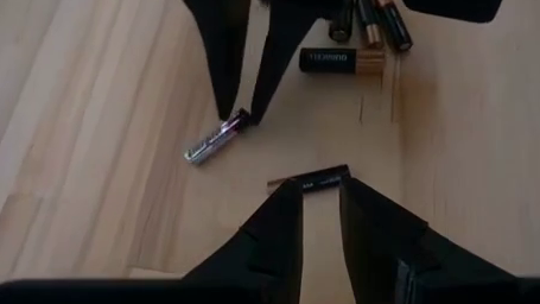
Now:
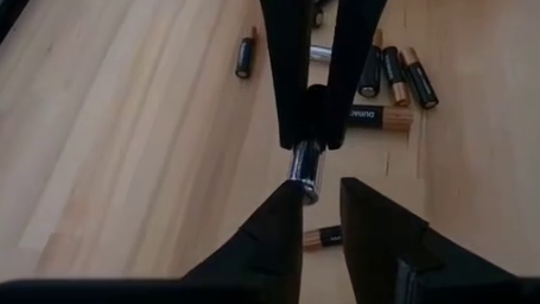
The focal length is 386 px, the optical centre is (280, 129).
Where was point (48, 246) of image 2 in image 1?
[4, 209]
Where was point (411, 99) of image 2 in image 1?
[384, 41]
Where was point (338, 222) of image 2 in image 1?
[311, 170]
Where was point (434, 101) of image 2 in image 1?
[409, 43]
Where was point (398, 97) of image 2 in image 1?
[371, 40]
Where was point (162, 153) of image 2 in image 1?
[123, 107]
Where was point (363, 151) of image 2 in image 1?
[336, 96]
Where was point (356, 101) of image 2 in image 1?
[327, 46]
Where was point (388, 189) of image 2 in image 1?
[362, 134]
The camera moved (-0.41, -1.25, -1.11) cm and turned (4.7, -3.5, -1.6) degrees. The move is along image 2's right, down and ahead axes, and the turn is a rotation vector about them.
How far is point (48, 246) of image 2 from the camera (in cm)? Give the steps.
Same point in image 1: (4, 209)
Lens distortion: small
Corrected for the turn = (4, 209) rotated by (-4.7, 3.5, 1.6) degrees = (31, 231)
Shift in x = 31 - 48 = -17 px
Pixels from centre = 31 - 280 = -249 px
Depth = (focal length * move right - pixels from centre * move ahead) / shift = (386 * (-0.41) - (-249) * (-1.11)) / (-17) = (-158.26 - 276.39) / (-17) = -434.65 / (-17) = 25.6 cm
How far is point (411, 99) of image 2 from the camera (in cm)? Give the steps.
Same point in image 1: (384, 41)
Lens distortion: small
Corrected for the turn = (384, 41) rotated by (-4.7, 3.5, 1.6) degrees = (410, 76)
Shift in y = 76 - 99 = -23 px
Pixels from centre = 76 - 129 = -53 px
Depth = (focal length * move down - pixels from centre * move ahead) / shift = (386 * (-1.25) - (-53) * (-1.11)) / (-23) = (-482.5 - 58.83) / (-23) = -541.33 / (-23) = 23.5 cm
